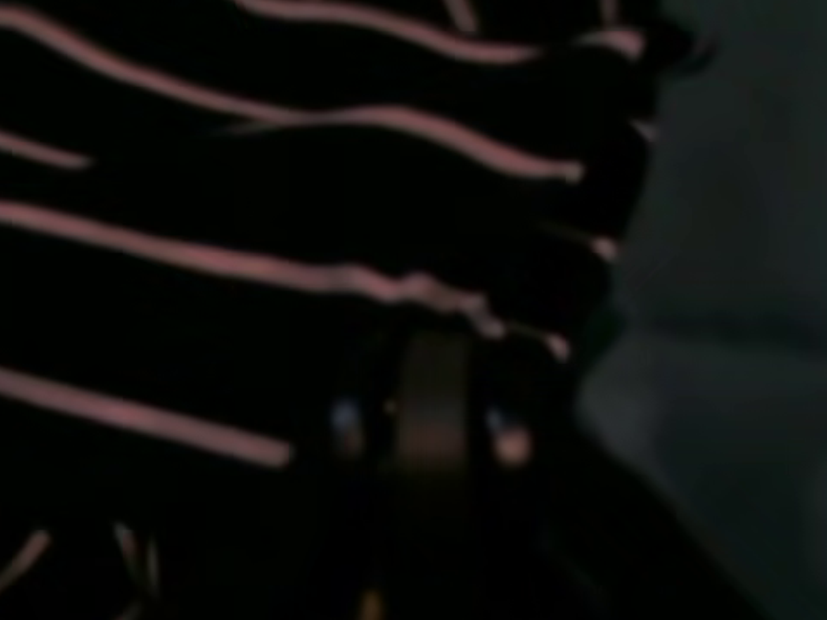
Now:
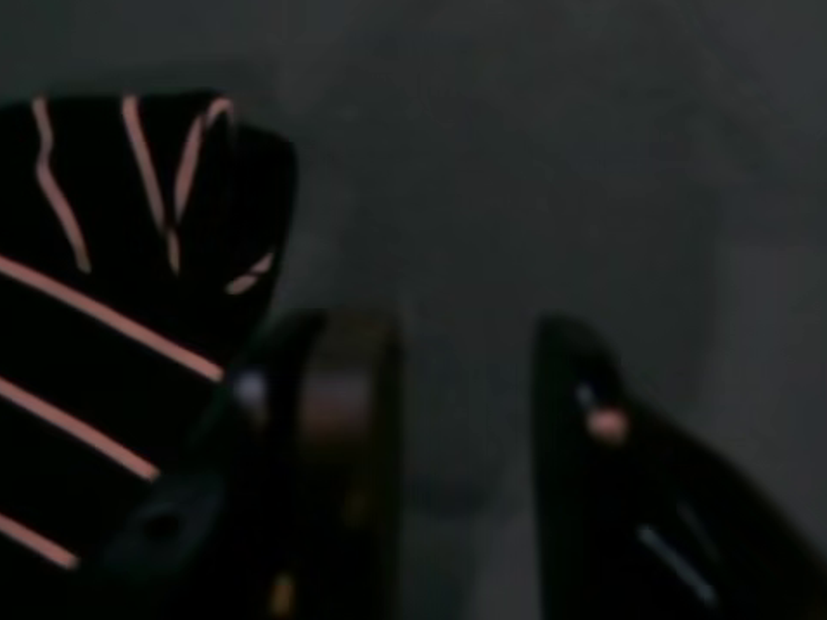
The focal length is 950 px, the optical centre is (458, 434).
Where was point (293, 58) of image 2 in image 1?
out of view
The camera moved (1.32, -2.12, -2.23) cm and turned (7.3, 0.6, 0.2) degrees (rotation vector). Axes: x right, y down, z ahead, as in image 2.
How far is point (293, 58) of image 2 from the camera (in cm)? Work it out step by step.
In image 1: out of view, so can't triangulate
Depth ~ 26.2 cm
